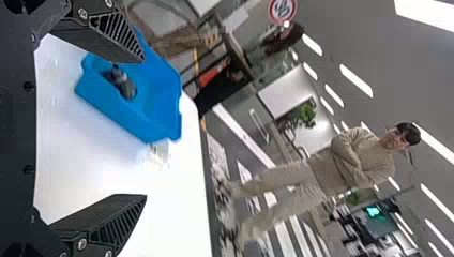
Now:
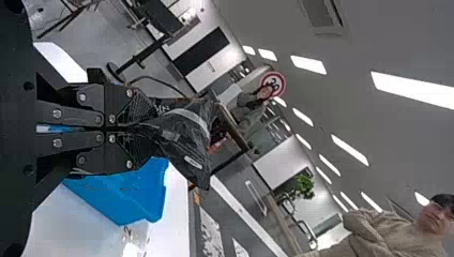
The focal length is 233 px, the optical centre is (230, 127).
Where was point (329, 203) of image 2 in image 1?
[329, 132]
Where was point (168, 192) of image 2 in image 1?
[184, 118]
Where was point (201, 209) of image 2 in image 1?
[208, 135]
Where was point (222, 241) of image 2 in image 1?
[227, 162]
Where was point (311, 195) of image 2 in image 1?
[312, 124]
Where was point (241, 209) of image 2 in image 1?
[245, 135]
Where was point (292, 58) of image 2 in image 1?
out of view
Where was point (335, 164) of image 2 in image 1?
[340, 95]
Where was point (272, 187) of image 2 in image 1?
[275, 116]
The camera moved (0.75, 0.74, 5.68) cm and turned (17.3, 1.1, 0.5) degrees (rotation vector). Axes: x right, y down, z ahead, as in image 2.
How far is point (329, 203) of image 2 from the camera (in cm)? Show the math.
Same point in image 1: (329, 132)
Lens distortion: small
Corrected for the turn = (329, 132) rotated by (-17.3, -1.1, -0.5) degrees = (329, 204)
Shift in y = 204 - 203 = 1 px, too small to triangulate
Estimated depth ≈ 704.1 cm
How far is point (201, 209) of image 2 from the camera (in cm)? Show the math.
Same point in image 1: (208, 135)
Lens distortion: small
Corrected for the turn = (208, 135) rotated by (-17.3, -1.1, -0.5) degrees = (202, 209)
Shift in x = 202 - 201 = 1 px, too small to triangulate
Estimated depth ≈ 289.1 cm
